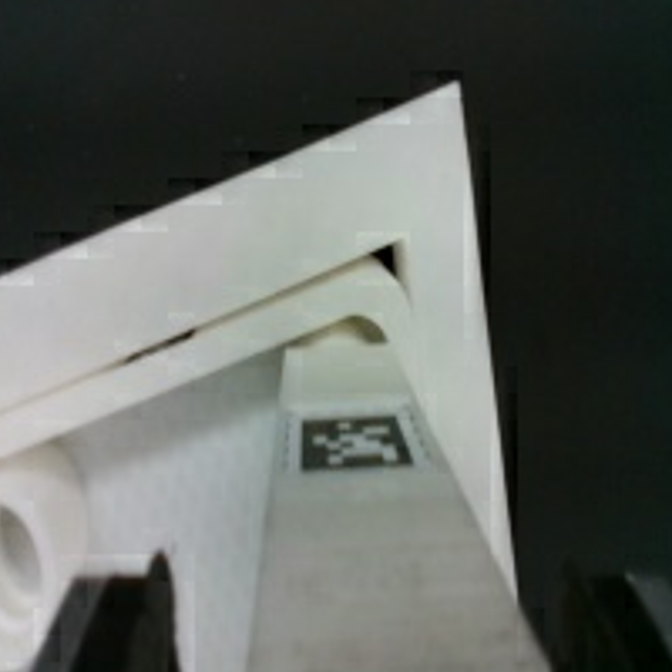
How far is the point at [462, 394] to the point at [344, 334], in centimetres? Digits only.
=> 4
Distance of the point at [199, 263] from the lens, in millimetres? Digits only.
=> 151
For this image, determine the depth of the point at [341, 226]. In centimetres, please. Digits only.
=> 15
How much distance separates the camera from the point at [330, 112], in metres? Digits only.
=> 0.17
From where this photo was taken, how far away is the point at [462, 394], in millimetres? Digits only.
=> 156
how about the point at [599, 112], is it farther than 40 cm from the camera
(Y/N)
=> N
